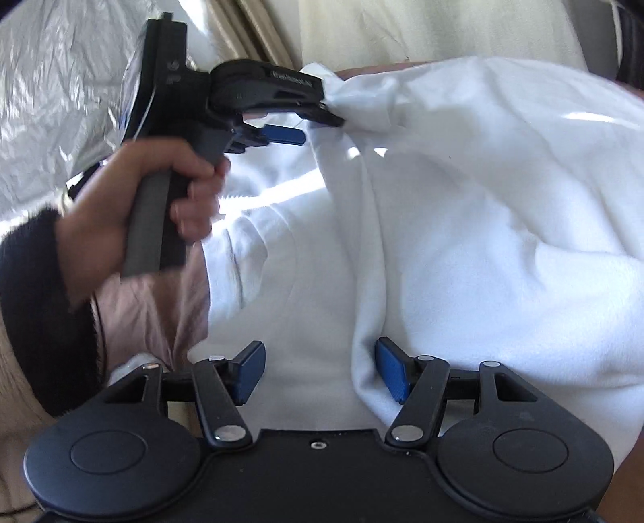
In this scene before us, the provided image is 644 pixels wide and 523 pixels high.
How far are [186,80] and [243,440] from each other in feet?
0.709

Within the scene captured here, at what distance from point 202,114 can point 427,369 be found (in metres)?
0.216

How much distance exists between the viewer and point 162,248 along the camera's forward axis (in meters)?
0.175

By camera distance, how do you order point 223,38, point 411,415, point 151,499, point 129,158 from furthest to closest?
point 223,38 > point 129,158 > point 411,415 > point 151,499

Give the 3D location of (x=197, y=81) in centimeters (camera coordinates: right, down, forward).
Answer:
(-8.5, -14.0, 16.6)

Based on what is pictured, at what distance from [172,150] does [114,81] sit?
106.8 cm

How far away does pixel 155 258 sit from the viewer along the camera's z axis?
0.172 m

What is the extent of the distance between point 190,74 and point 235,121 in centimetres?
5.7

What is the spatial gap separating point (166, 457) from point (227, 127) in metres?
0.228

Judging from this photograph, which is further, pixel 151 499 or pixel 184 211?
pixel 184 211

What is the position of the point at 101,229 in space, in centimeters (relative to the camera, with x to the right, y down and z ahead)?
(-13.8, -3.2, 15.4)

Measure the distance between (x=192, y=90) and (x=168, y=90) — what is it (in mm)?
18

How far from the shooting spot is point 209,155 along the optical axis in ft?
0.669

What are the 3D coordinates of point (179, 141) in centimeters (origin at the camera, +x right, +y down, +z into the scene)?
(-9.5, -9.5, 17.6)

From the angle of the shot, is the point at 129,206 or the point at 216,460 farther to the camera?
the point at 129,206

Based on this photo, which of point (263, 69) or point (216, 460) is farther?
point (263, 69)

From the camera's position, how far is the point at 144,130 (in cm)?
17.0

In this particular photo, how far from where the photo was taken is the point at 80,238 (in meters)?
0.143

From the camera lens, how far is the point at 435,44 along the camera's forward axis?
507mm

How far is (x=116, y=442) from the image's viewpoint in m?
0.045

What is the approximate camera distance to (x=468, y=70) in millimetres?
269

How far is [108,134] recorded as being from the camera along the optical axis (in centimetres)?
78.5

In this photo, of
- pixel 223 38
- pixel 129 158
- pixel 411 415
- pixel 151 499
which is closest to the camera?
pixel 151 499
